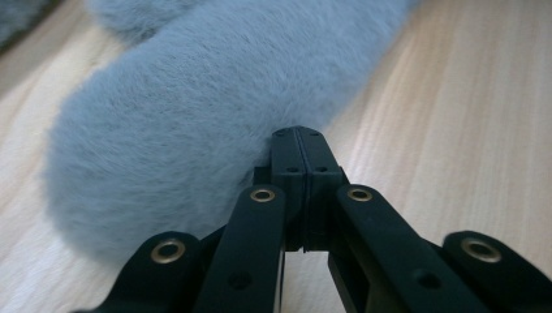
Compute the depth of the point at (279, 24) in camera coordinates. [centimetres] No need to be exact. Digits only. 12
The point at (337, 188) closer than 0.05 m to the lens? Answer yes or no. No.
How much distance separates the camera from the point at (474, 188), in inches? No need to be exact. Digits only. 5
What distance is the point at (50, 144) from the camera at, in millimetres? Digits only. 108
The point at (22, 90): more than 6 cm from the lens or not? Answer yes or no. Yes.
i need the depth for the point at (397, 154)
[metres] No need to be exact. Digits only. 0.14
